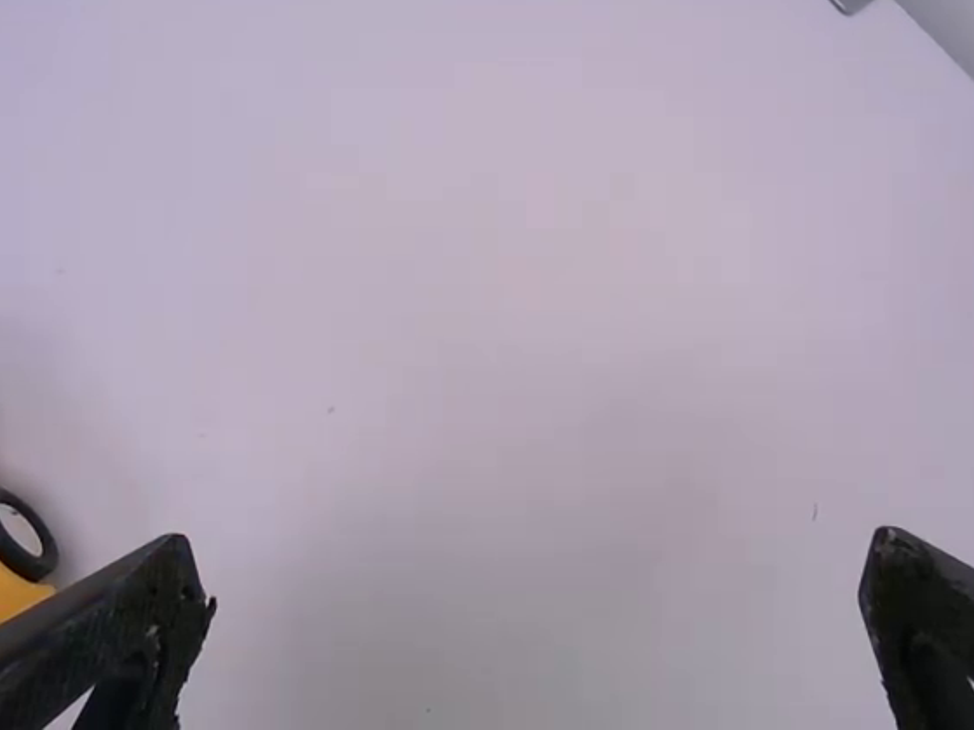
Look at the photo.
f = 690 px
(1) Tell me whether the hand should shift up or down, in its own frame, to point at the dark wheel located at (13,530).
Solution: In the gripper frame, the vertical direction toward the dark wheel located at (13,530) is down.
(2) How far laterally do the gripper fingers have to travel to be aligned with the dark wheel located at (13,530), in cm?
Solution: Roughly 12.8 centimeters to the left for the dark wheel located at (13,530).
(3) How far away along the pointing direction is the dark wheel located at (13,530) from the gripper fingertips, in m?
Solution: Estimated 0.057 meters.
